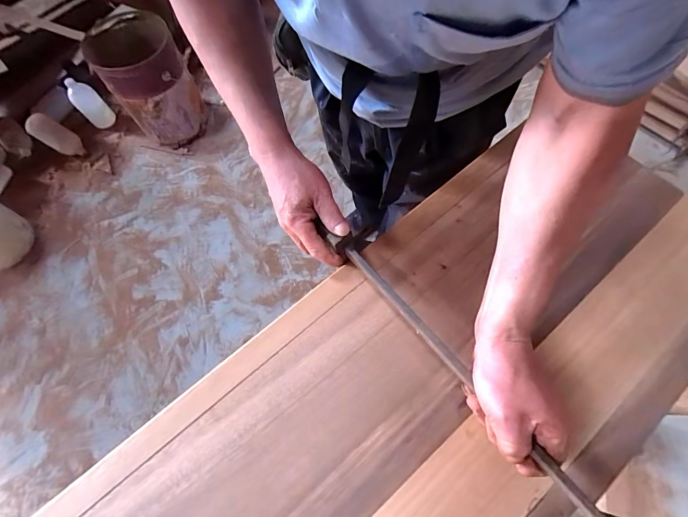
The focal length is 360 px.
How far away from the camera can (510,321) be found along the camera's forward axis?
0.318 meters

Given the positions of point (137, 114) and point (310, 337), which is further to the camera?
point (137, 114)

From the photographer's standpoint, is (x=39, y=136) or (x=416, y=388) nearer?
(x=416, y=388)

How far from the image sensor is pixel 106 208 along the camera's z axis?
136.6 cm

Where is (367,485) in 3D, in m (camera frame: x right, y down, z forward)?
(0.023, 0.226, 0.357)

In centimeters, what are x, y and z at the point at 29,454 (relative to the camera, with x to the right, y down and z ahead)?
(-88.7, 55.2, 103.1)

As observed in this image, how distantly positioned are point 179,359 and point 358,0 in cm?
115.5

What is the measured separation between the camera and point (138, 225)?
1336 millimetres

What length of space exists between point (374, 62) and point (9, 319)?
1476 millimetres

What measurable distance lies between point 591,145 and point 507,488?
32.3 cm

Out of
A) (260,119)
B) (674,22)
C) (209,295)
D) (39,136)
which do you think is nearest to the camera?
(674,22)

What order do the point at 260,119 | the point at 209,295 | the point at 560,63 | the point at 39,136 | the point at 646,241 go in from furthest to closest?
the point at 39,136
the point at 209,295
the point at 646,241
the point at 260,119
the point at 560,63

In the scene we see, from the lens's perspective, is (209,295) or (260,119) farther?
(209,295)

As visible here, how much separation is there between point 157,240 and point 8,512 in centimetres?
84.1

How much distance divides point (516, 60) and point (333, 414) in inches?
17.74

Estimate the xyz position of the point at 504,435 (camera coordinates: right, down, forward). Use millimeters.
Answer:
(134, 147, 297)

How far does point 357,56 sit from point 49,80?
1.671 metres

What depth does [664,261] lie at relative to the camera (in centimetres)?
42.9

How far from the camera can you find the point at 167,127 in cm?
134.5

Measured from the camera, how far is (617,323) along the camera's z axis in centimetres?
40.2

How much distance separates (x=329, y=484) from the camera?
1.185 ft

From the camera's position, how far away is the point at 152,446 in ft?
1.263

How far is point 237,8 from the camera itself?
0.369 meters
